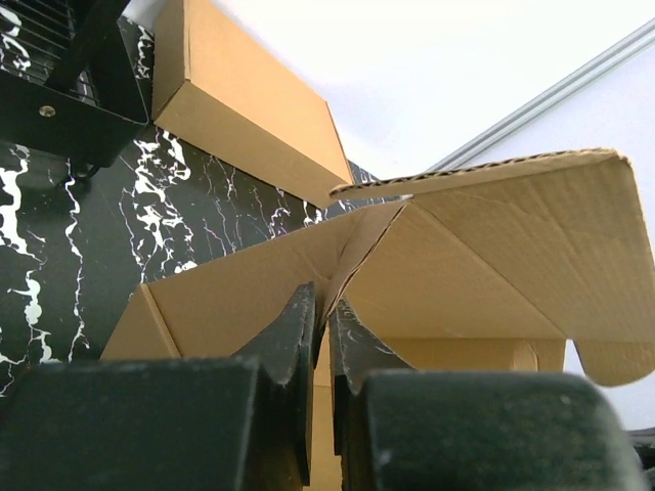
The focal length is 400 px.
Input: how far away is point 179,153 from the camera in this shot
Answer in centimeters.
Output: 40 cm.
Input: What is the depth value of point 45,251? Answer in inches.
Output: 10 in from the camera.
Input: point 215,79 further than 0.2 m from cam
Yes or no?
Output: Yes.
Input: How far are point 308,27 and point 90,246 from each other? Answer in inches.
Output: About 17 in apart.
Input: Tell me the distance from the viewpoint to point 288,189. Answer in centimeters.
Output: About 52 cm.
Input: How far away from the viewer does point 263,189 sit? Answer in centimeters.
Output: Roughly 48 cm from the viewpoint.
